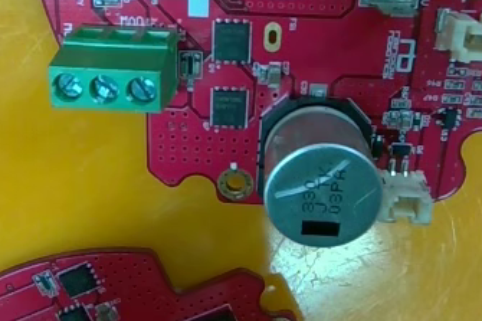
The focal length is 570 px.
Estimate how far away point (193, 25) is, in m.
0.09
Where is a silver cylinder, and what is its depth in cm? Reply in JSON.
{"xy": [315, 174], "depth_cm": 7.5}
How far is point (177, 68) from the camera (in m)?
0.09
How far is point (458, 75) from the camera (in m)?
0.08
